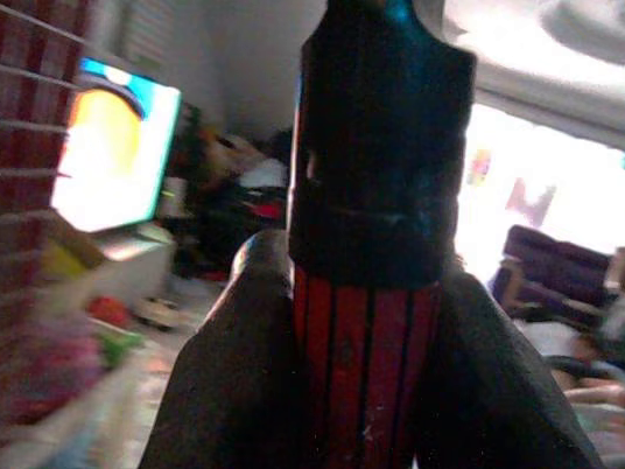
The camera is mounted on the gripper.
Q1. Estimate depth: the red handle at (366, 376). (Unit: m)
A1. 0.063 metres.

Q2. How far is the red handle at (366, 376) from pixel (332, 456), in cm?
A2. Somewhere around 1.4 centimetres.

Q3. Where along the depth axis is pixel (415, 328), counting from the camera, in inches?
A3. 2.4 inches or so.

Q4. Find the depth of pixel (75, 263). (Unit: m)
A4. About 1.007 metres.

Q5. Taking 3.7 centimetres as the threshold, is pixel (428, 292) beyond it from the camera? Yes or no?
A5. yes

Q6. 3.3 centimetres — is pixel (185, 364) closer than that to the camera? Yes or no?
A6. no

